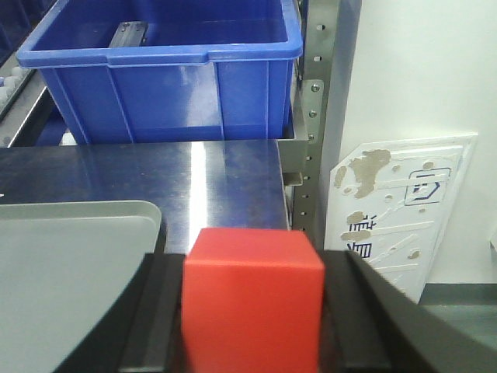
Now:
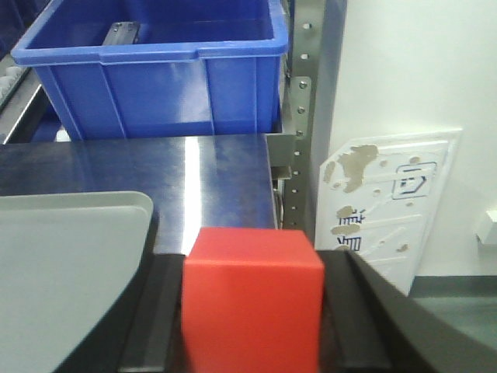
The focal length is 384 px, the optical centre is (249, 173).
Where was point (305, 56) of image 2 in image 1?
[318, 58]
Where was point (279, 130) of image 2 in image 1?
[291, 136]
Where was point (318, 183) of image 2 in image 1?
[328, 189]
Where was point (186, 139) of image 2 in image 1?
[195, 144]
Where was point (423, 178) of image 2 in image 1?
[437, 184]
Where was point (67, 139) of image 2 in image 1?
[73, 143]
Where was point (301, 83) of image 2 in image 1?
[313, 86]
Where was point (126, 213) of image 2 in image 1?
[132, 223]
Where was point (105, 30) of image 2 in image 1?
[112, 30]
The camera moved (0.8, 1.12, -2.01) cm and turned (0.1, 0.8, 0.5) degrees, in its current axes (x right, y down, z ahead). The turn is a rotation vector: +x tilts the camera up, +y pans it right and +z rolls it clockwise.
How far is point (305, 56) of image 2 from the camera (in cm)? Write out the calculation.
Match in image 1: (318, 58)
Lens distortion: small
With the camera's turn undone = (318, 58) rotated by (-0.1, -0.8, -0.5) degrees = (311, 58)
Parallax in x = 311 - 305 = 6 px, too small to triangulate
Depth ≈ 66.7 cm
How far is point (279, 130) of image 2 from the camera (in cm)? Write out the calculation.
Match in image 1: (291, 136)
Lens distortion: small
With the camera's turn undone = (291, 136) rotated by (-0.1, -0.8, -0.5) degrees = (285, 136)
Parallax in x = 285 - 279 = 6 px, too small to triangulate
Depth ≈ 61.2 cm
